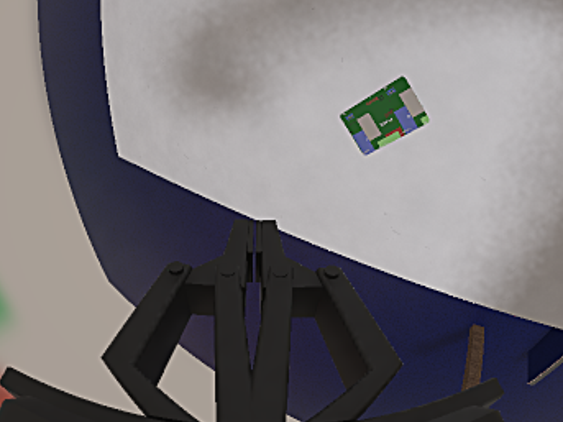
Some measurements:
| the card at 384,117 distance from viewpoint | 27.1 cm. |
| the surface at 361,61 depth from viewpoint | 25.2 cm. |
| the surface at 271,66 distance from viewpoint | 30.4 cm. |
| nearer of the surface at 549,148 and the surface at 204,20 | The surface at 549,148. |
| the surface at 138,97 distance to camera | 45.9 cm. |
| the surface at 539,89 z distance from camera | 17.1 cm. |
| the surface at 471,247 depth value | 28.7 cm. |
